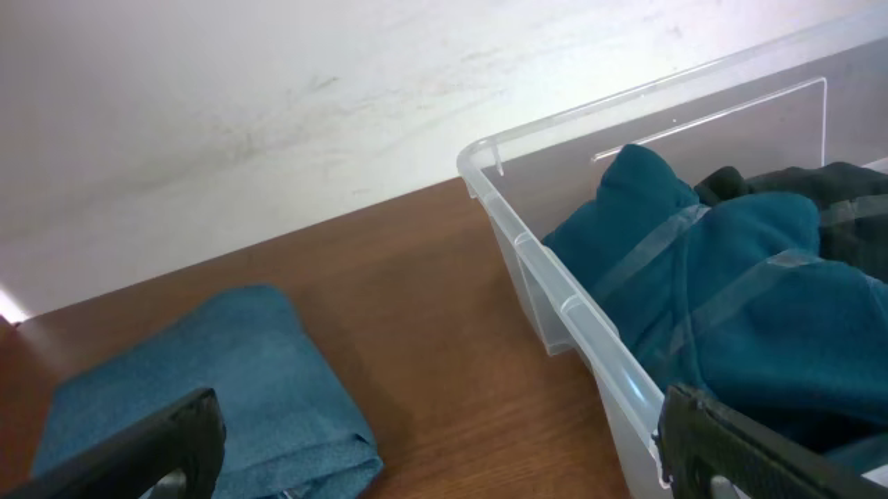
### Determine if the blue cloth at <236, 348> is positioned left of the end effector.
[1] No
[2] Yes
[2] Yes

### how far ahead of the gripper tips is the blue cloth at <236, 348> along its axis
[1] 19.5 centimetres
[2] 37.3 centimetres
[1] 19.5 centimetres

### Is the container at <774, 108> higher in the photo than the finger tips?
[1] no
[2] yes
[2] yes

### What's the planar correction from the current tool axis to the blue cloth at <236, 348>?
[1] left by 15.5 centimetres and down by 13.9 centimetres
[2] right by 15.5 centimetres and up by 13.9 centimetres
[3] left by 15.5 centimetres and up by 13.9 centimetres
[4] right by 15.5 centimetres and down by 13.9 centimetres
[1] left by 15.5 centimetres and down by 13.9 centimetres

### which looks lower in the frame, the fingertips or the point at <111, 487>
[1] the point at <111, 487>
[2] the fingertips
[1] the point at <111, 487>

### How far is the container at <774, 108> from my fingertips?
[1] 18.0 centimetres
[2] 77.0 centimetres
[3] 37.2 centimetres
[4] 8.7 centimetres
[3] 37.2 centimetres

